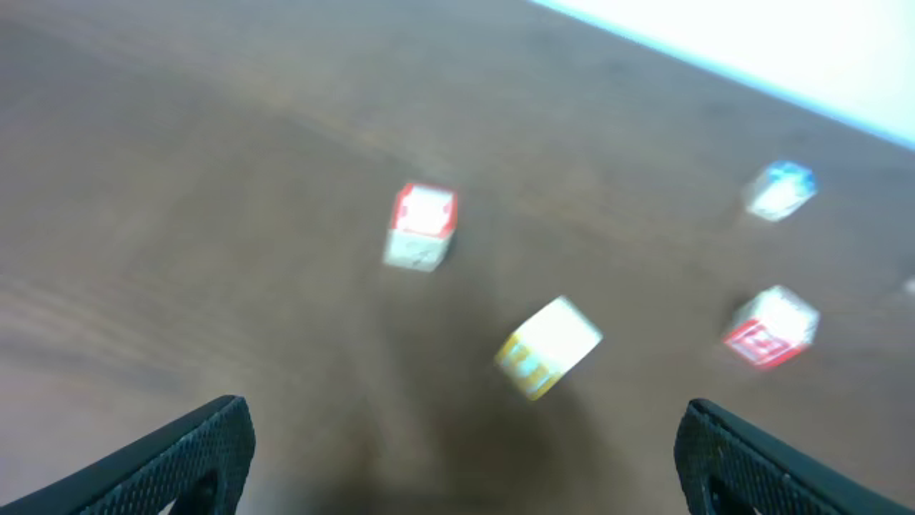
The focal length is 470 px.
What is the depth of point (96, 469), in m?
0.063
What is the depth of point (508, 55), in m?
0.433
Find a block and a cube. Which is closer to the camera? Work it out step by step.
Block: at (558, 336), depth ≈ 22.0 cm
Cube: at (774, 328), depth ≈ 26.2 cm
Compare the depths: 22.0 < 26.2
Answer: block
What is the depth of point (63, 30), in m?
0.305
